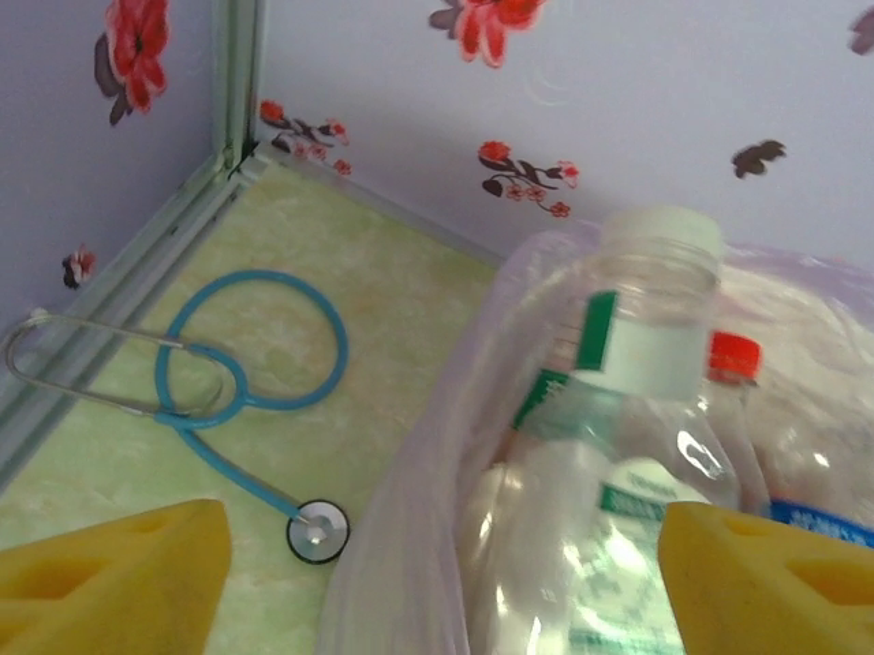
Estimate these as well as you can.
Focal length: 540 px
If the blue stethoscope at (241, 392) were slid straight up to the top edge of the photo, would it still be in the right half?
no

To shift the view from the green-labelled bottle at (642, 411) toward the blue stethoscope at (241, 392), should the camera pan left or right?
left

Suppose you skip the red-capped bottle at (734, 358) except when it is nearer the camera than the blue stethoscope at (241, 392). Do you skip the red-capped bottle at (734, 358)?
no

As a diptych made by cutting this image in two, which panel shows the green-labelled bottle at (642, 411), left or right?
right

Rebuilding this photo as paper cutout layers, should the red-capped bottle at (734, 358) be placed behind the blue stethoscope at (241, 392)?
no

